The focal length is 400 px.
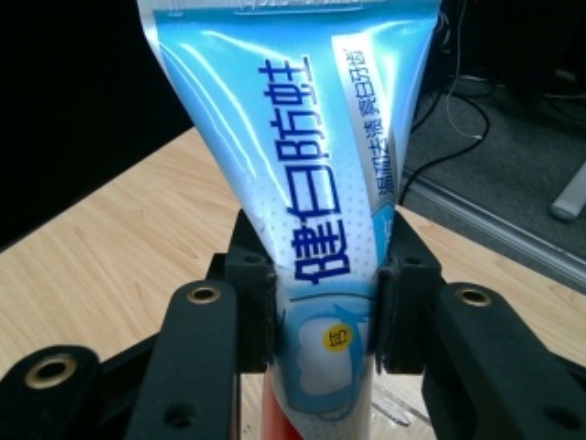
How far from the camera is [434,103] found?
1.585 m

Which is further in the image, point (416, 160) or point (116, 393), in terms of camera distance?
point (416, 160)

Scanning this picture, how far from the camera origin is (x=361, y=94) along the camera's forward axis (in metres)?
0.086

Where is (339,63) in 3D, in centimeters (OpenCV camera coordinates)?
(1.0, -3.4, 8.5)

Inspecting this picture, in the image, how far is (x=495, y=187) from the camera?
129.2 centimetres

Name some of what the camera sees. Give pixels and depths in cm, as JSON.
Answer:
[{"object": "tube", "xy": [308, 184], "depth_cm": 8.2}]

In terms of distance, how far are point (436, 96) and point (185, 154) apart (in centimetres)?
140.6

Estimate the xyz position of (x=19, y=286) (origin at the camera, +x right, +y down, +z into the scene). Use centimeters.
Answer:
(-26.9, 6.6, 38.2)

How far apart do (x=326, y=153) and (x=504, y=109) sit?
1743mm

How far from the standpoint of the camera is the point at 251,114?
83mm

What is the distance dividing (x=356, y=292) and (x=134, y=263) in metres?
0.353

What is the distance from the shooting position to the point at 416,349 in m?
0.083

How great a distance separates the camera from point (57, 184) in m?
0.717

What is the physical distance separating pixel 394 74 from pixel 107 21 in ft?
2.662

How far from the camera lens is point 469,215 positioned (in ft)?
4.023

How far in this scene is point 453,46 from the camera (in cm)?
158.2

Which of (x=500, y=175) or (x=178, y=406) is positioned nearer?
(x=178, y=406)

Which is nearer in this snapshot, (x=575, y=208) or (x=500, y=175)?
(x=575, y=208)
